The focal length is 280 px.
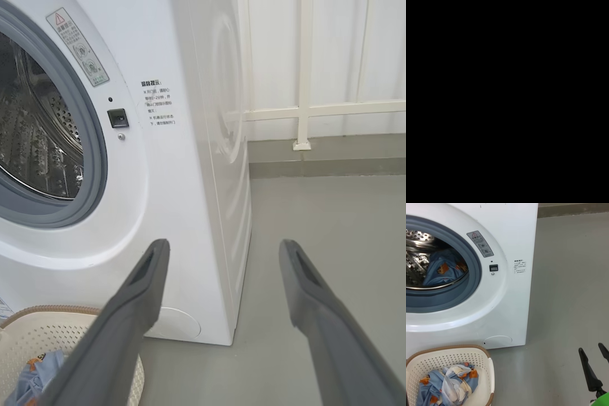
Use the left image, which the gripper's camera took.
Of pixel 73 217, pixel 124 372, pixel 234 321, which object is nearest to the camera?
pixel 124 372

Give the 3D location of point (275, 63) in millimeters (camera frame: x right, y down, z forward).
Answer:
(269, -518, 1019)

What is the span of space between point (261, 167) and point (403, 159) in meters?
0.488

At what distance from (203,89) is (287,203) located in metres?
0.678

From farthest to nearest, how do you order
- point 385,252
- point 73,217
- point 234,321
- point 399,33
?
point 399,33
point 385,252
point 234,321
point 73,217

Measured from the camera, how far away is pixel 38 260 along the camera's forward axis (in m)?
0.516

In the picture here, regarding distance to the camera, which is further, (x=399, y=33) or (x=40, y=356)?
(x=399, y=33)

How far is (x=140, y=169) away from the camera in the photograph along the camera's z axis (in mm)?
364

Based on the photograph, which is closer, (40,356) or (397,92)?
(40,356)

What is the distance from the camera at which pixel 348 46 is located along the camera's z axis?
0.936 meters

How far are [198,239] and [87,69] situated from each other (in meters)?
0.246

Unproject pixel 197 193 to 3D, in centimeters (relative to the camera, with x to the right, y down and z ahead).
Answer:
(-0.7, -1.1, 34.5)

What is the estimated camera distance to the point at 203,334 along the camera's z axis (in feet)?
1.705

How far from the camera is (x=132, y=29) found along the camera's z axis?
0.260 m

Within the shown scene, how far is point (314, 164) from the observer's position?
102.1cm

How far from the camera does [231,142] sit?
1.622ft

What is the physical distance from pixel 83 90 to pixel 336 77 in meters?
0.979

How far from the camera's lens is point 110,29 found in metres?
0.265

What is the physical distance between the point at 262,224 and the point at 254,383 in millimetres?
460

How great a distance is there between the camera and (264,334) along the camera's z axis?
556 millimetres

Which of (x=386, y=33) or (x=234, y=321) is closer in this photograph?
(x=234, y=321)

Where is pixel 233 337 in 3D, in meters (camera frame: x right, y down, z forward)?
(0.058, 0.258, 0.533)

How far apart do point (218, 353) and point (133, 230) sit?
312mm
